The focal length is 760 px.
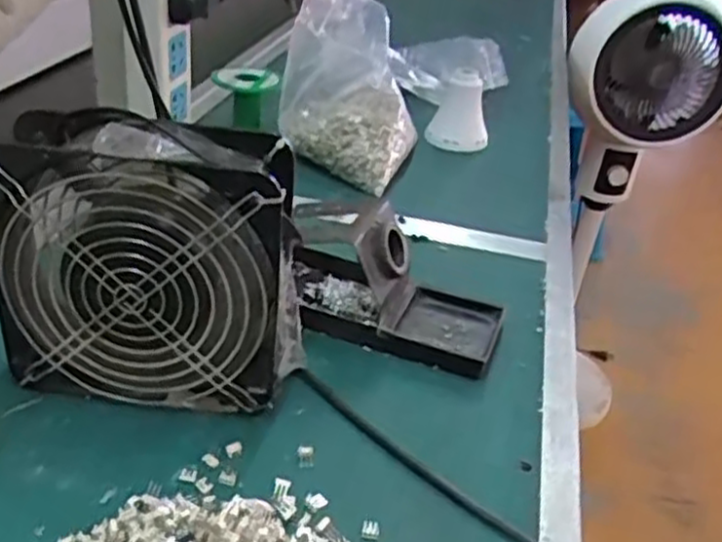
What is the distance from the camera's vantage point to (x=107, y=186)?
353 millimetres

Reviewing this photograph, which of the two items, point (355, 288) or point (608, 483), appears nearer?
point (355, 288)

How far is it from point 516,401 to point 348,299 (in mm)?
130

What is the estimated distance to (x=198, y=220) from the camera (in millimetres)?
359

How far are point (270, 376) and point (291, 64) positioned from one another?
381mm

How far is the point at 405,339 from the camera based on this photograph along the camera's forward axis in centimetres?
47.8

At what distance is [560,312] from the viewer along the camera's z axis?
547 millimetres

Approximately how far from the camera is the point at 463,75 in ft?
2.567

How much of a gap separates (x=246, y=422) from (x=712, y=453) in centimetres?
142.3

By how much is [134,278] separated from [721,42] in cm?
122.7

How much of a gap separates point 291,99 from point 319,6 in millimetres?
103

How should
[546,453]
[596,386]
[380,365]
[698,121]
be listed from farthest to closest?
[596,386] > [698,121] > [380,365] > [546,453]

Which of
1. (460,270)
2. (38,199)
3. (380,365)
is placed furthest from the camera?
(460,270)

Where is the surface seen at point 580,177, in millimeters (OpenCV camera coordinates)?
(404, -172, 1428)

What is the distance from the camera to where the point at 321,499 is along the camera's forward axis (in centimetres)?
37.7

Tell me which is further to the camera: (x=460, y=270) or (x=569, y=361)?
(x=460, y=270)

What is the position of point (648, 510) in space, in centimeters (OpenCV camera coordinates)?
(52.0, 43.3, 140.8)

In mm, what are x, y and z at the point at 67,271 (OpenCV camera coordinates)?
(-148, 0, 378)

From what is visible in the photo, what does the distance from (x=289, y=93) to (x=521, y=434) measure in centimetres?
42.4

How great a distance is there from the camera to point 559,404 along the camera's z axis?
0.458 m

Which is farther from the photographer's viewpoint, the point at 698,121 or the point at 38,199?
the point at 698,121

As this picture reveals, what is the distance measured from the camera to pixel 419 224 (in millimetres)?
629

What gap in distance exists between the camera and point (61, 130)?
15.28 inches
